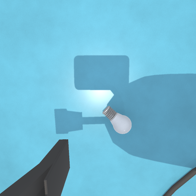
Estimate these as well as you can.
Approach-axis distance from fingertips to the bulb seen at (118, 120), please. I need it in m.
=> 0.062
